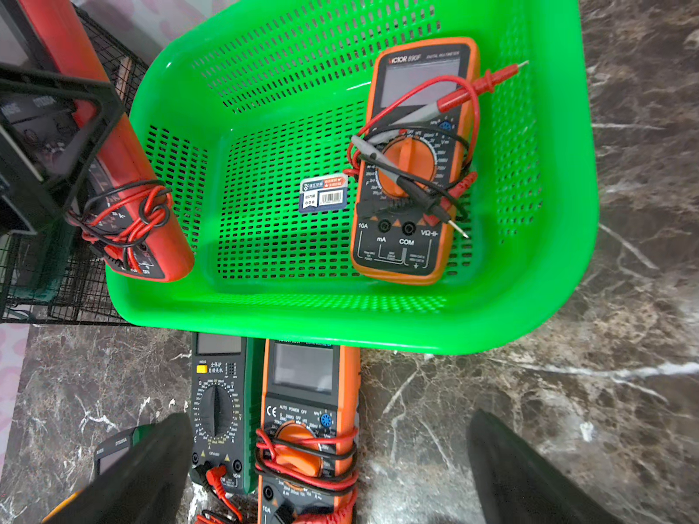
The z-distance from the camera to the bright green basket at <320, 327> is 17.5 cm.
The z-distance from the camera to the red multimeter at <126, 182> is 17.3 cm.
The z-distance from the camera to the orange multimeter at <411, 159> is 22.2 cm.
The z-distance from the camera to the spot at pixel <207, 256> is 34.2 cm.
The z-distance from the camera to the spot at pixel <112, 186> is 17.0 cm.
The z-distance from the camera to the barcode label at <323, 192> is 29.8 cm.
